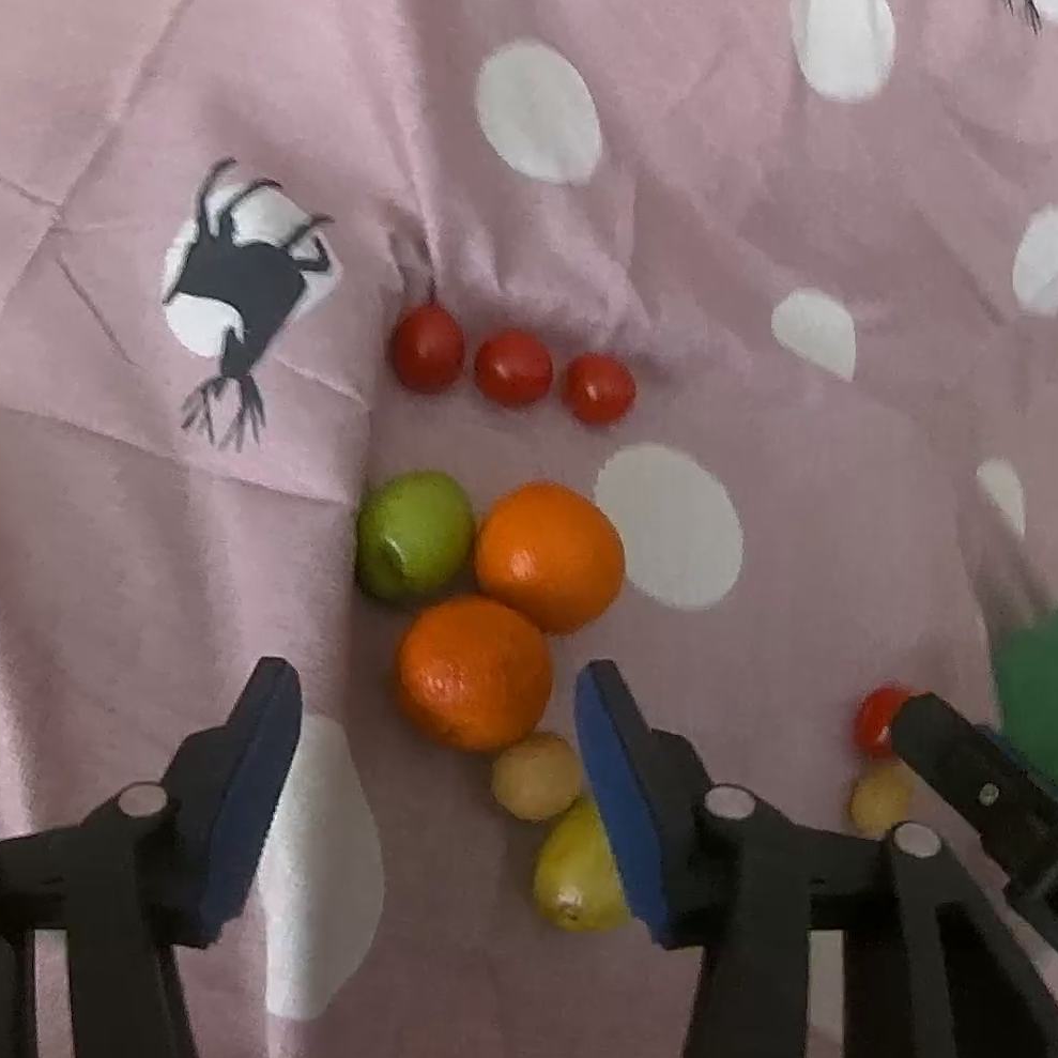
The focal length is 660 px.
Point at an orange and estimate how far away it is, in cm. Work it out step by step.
Position in the image: (550, 556)
Opposite edges: (488, 516), (615, 597)
Size in pixels = √((615 − 488)² + (597 − 516)²) = 151 px
True size ≈ 4.2 cm
Distance from the camera = focal length × true size ÷ size in pixels = 660 × 4.2 ÷ 151 = 18.4 cm
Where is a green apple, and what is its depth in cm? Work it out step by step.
Position in the image: (413, 522)
Opposite edges: (415, 472), (415, 597)
Size in pixels = 597 − 472 = 125 px
True size ≈ 3.5 cm
Distance from the camera = focal length × true size ÷ size in pixels = 660 × 3.5 ÷ 125 = 18.5 cm
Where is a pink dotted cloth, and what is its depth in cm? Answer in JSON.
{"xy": [787, 112], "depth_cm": 23.4}
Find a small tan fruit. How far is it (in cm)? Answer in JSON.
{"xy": [538, 773], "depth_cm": 15.8}
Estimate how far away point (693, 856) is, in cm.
6.9
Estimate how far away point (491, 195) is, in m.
0.230
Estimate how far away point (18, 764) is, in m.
0.130
